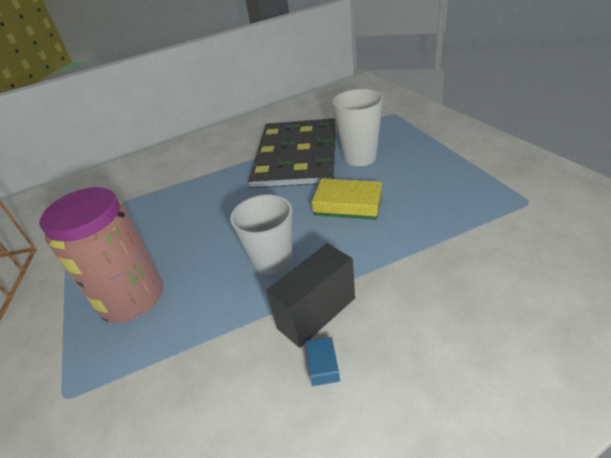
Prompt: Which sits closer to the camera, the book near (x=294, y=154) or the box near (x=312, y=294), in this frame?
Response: the box

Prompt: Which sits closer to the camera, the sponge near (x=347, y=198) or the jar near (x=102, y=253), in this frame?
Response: the jar

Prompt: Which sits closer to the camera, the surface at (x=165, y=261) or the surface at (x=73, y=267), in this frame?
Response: the surface at (x=73, y=267)

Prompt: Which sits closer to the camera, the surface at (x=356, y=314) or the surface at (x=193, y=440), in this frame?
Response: the surface at (x=193, y=440)

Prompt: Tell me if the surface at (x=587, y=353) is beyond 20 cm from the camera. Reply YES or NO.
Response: YES

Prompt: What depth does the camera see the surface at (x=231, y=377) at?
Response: about 44.9 cm

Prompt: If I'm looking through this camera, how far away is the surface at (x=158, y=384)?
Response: about 45.4 cm

